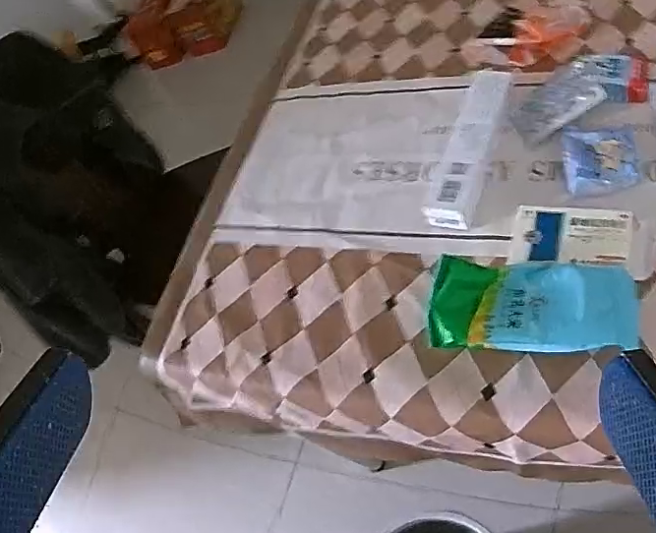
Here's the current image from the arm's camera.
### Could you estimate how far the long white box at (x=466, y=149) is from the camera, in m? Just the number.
0.666

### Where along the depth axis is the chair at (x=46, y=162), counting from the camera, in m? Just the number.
1.111

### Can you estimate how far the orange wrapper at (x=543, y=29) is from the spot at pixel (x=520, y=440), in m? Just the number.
0.483

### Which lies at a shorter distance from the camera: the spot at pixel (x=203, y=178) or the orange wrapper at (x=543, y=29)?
orange wrapper at (x=543, y=29)

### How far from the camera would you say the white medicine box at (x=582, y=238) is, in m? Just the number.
0.551

